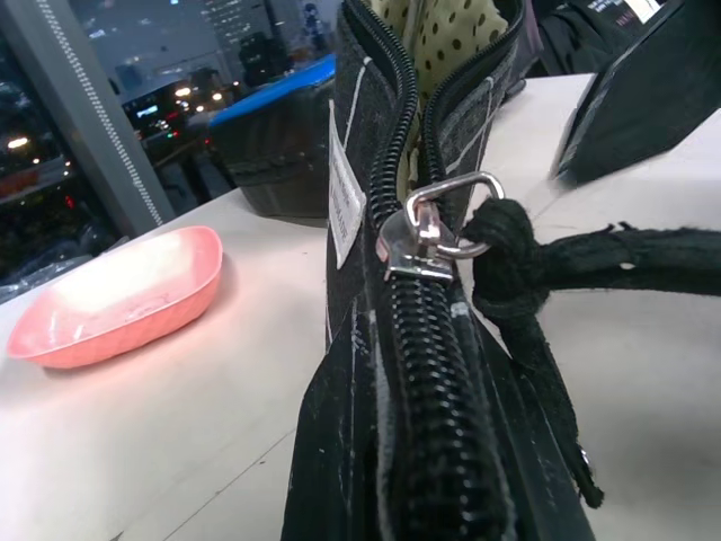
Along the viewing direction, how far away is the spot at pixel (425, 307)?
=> Estimated at 6.3 cm.
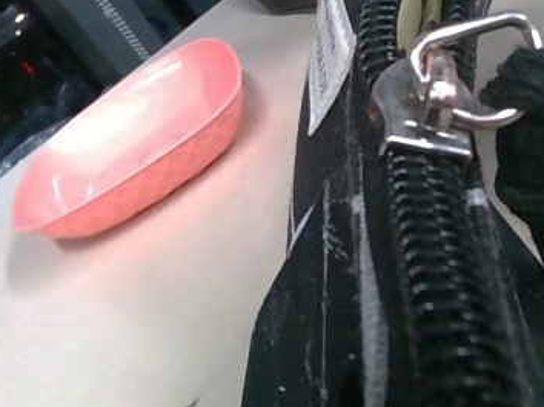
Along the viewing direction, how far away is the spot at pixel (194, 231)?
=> Estimated at 31.8 cm.
